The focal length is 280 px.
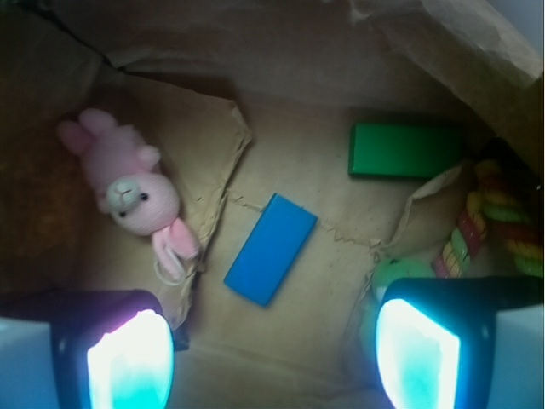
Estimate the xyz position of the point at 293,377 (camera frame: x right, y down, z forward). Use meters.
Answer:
(0.022, 0.108, 0.175)

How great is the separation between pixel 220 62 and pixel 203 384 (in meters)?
0.20

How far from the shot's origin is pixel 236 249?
18.2cm

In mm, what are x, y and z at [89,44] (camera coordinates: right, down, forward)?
(-98, -95, 154)

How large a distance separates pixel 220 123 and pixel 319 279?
0.384 feet

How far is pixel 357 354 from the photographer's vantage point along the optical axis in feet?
0.57

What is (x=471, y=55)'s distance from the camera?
0.310ft

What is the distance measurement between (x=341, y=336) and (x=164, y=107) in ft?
0.62

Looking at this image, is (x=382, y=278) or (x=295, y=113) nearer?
(x=382, y=278)

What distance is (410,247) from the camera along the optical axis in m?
0.16

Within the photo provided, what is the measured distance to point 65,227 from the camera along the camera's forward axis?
0.591 feet

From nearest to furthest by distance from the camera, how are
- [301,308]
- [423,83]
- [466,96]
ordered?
[466,96] < [423,83] < [301,308]

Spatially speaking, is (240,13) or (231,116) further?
(231,116)

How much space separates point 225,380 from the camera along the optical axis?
17.4 cm

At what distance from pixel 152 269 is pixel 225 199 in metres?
0.07

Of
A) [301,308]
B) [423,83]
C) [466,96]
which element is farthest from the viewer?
[301,308]

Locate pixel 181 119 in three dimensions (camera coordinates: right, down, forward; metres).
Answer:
(-0.051, -0.058, 0.184)

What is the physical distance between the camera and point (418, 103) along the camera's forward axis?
159 mm

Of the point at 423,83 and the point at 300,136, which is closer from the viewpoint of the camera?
the point at 423,83

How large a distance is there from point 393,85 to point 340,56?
3.6 cm

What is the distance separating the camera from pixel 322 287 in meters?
0.18

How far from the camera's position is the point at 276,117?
18.2 centimetres

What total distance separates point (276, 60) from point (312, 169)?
0.07 metres
